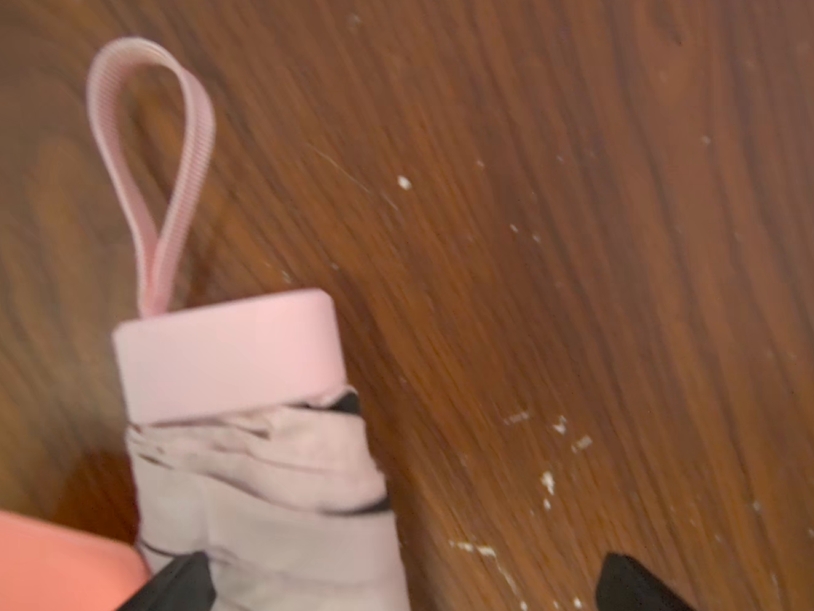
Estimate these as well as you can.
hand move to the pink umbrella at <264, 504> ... Left 26 mm / up 21 mm / back 4 mm.
